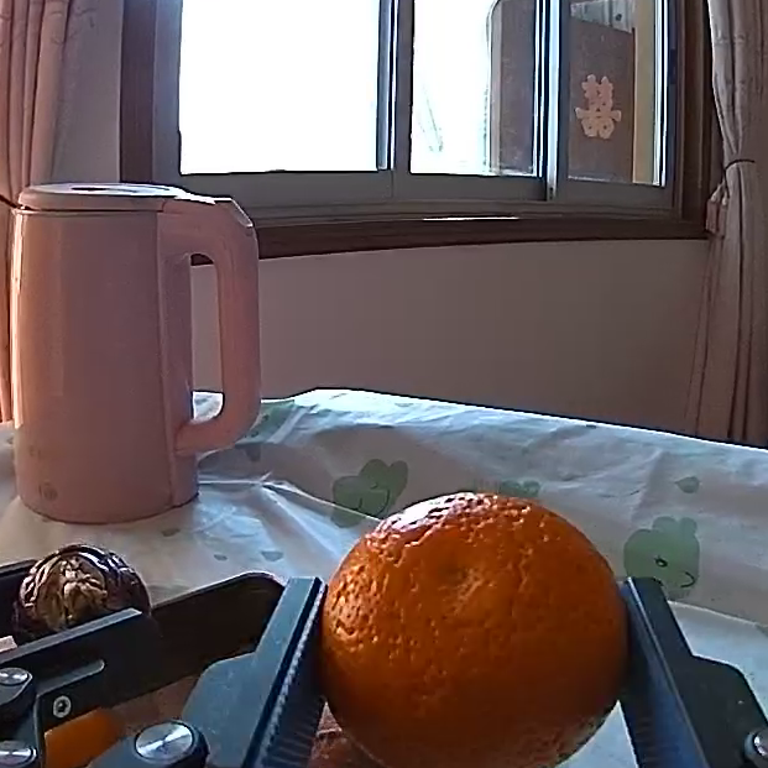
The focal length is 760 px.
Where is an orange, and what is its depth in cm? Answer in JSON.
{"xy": [474, 632], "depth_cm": 9.4}
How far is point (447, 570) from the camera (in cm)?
10.1
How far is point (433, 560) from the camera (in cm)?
10.2
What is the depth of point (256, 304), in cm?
46.0
